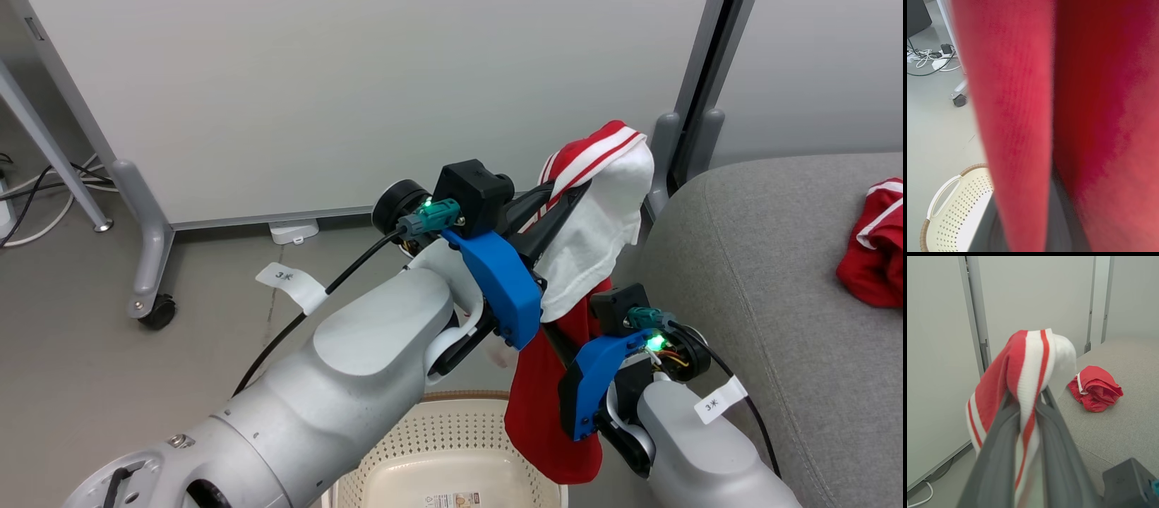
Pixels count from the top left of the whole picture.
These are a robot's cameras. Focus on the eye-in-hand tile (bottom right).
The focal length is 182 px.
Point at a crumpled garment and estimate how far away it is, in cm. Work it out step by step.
Position in the image: (1095, 389)
Opposite edges: (1081, 403), (1110, 374)
Size in the image = √((1110 - 1081)² + (403 - 374)²) = 41 px
Real size ≈ 11.9 cm
Depth = focal length · real size / size in the image = 182 · 11.9 / 41 = 52.8 cm
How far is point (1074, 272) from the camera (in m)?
1.169
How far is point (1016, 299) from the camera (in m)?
0.832
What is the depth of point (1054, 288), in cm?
104.7
